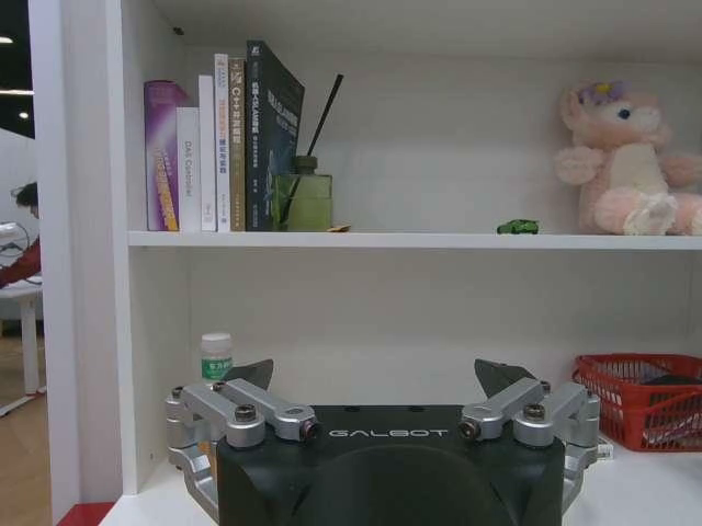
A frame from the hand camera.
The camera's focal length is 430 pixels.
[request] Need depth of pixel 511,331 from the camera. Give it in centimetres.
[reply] 82.3
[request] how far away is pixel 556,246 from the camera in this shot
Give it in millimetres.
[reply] 556
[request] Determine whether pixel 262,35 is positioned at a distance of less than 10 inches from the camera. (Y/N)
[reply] N
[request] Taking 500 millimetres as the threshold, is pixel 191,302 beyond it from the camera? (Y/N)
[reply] Y
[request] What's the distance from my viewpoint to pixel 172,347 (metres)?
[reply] 0.692
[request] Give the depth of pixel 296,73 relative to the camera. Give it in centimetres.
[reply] 75.9
